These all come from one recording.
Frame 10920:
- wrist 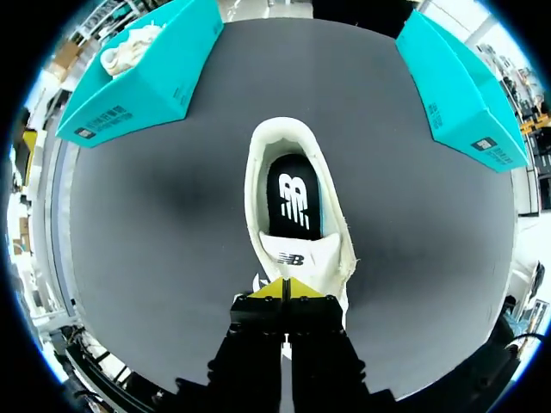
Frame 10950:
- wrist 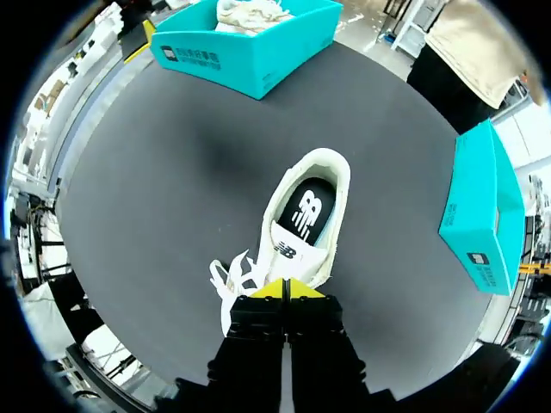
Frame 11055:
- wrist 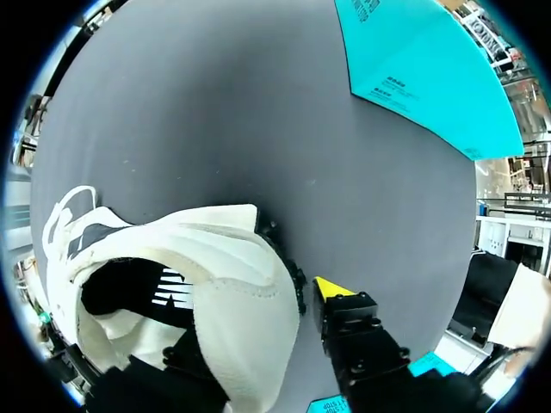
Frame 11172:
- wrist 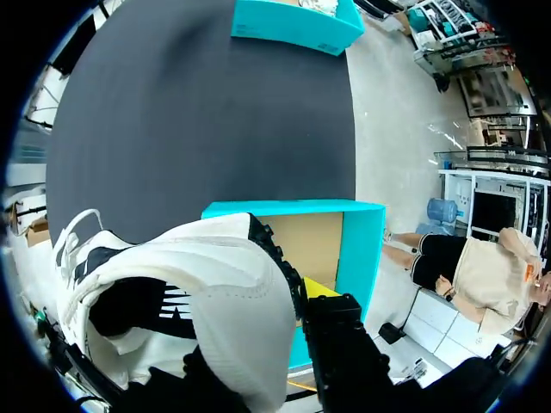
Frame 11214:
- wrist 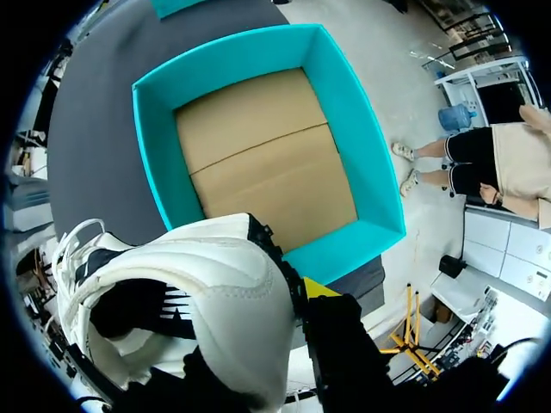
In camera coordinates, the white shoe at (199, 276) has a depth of six centimetres.
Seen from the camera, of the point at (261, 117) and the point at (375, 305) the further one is the point at (375, 305).
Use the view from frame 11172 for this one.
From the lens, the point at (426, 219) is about one hundred seventy-five centimetres away.
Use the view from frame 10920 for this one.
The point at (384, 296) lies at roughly twenty-two centimetres from the camera.
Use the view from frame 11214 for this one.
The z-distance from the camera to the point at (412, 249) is one hundred forty-one centimetres.
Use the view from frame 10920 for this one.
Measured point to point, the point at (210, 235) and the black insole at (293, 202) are twelve centimetres apart.
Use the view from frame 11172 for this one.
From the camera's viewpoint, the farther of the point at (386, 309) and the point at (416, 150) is the point at (386, 309).
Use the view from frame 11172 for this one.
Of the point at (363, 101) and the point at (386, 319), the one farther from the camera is the point at (386, 319).
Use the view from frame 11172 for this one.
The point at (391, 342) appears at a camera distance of one hundred sixty-six centimetres.
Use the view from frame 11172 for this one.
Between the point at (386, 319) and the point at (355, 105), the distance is two hundred fifty-five centimetres.
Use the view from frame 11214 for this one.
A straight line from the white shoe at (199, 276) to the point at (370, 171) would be twenty-eight centimetres long.
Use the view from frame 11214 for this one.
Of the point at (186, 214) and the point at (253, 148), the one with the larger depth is the point at (253, 148).
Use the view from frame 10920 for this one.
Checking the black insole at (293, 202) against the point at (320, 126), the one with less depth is the black insole at (293, 202).
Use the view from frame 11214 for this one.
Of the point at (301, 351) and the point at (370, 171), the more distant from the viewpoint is the point at (301, 351).
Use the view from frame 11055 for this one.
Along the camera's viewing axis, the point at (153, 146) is twelve centimetres out.
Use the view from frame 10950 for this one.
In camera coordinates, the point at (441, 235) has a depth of twenty-seven centimetres.
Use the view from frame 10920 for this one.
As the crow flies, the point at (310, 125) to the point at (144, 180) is twenty-eight centimetres.
